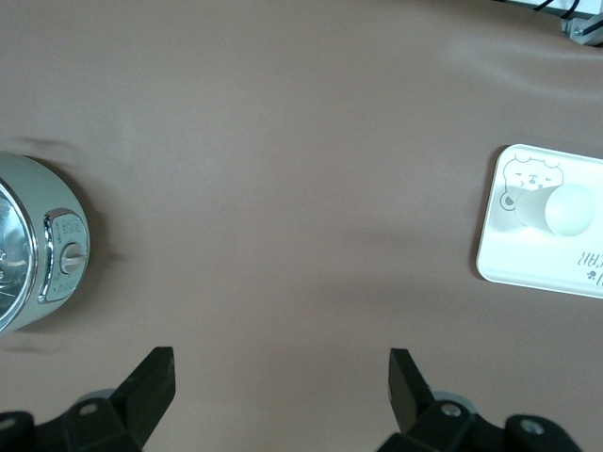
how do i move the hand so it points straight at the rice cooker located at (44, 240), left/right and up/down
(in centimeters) left by 30.0 cm, up by 2.6 cm
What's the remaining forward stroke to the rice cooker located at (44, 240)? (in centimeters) 27.0 cm
